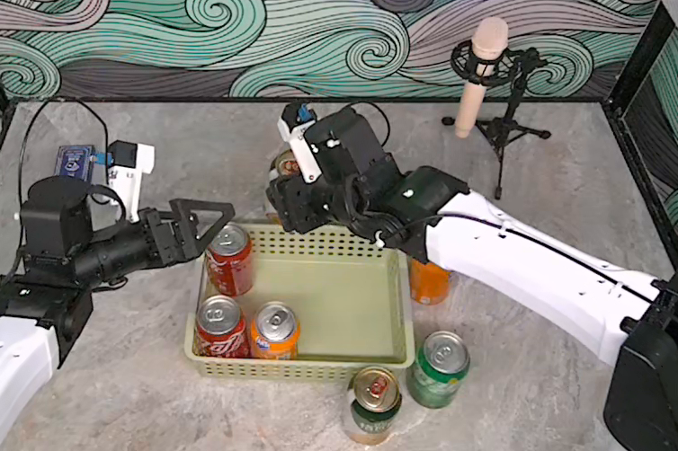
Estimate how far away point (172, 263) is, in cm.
69.7
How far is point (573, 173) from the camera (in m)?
1.13
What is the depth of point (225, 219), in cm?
73.1
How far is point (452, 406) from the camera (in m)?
0.87
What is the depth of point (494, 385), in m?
0.89
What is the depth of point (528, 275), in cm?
52.2
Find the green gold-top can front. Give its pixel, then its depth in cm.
(376, 393), 77.0 cm
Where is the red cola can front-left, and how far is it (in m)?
(221, 319), 0.830 m
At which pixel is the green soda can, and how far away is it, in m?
(439, 375), 0.785 m
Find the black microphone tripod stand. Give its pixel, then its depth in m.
(504, 77), 0.949 m
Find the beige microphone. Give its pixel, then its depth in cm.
(492, 35), 91.7 cm
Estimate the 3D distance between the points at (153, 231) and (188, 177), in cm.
43.9
